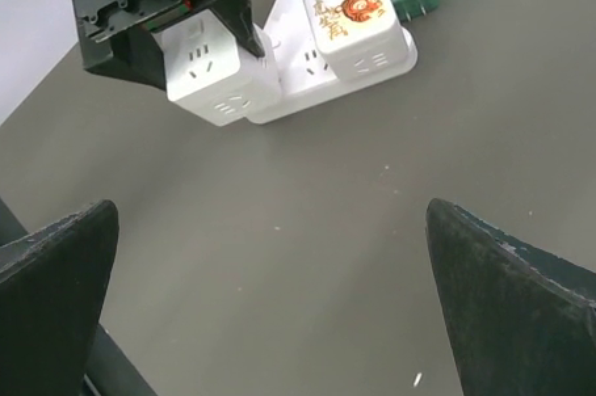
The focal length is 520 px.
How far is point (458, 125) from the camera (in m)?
0.373
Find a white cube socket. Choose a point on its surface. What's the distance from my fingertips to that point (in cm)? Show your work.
Where the fingertips would meet: pixel (271, 210), depth ≈ 14.9 cm
White cube socket: pixel (356, 28), depth ≈ 34.3 cm
Forward = object depth - fingertip depth = 34.3 - 14.9 = 19.4 cm
Right of the fingertips ≈ 5.1 cm
Down from the fingertips ≈ -9.5 cm
Distance = sqrt(forward^2 + right^2 + down^2) = sqrt(19.4^2 + 5.1^2 + (-9.5)^2) = 22.2 cm
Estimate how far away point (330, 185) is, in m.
0.390
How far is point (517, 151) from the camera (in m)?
0.344
